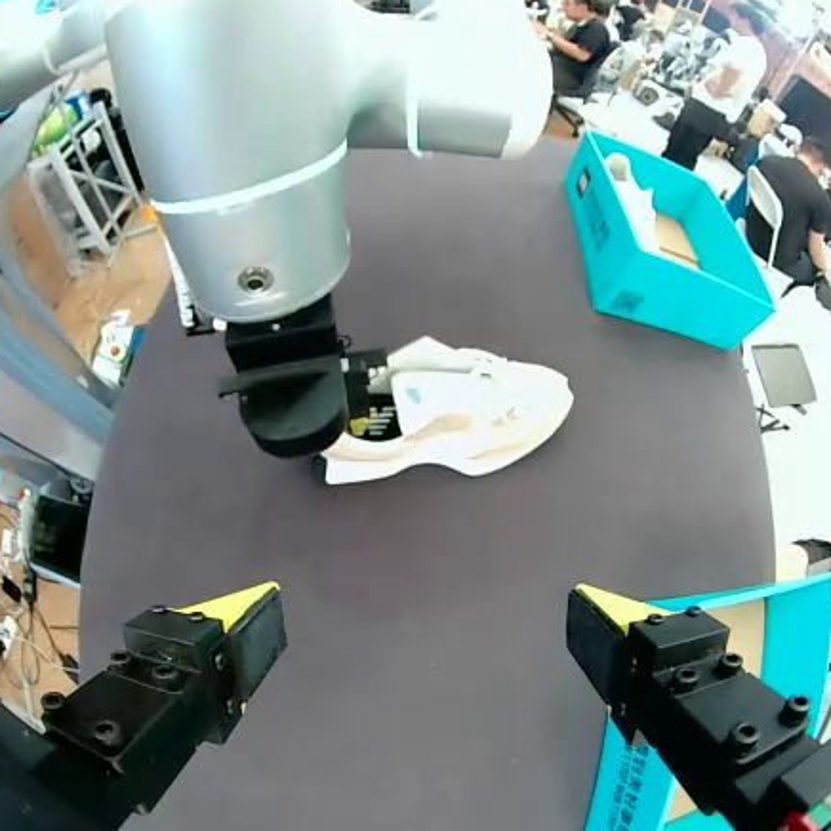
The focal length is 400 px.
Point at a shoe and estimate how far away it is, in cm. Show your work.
Location: (466, 410)
Endpoints: (443, 344), (450, 468)
Size in the image = √((450 - 443)² + (468 - 344)²) = 124 px
True size ≈ 12.5 cm
Distance from the camera = focal length × true size / size in the image = 400 × 12.5 / 124 = 40.3 cm
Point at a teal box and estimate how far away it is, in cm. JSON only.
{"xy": [715, 302], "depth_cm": 45.7}
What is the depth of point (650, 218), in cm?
52.0
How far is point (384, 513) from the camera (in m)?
0.412
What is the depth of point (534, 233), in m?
0.582
